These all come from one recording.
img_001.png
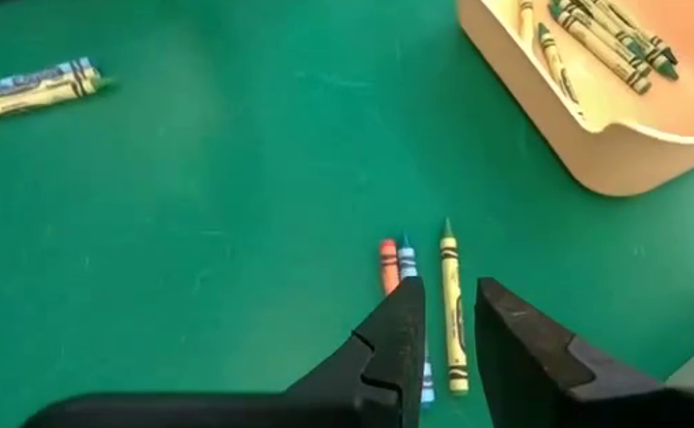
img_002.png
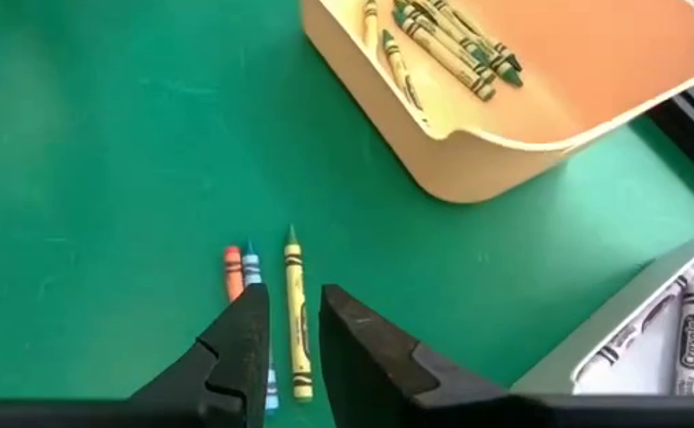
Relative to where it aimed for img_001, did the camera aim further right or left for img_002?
right
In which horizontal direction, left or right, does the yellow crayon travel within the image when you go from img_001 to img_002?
left
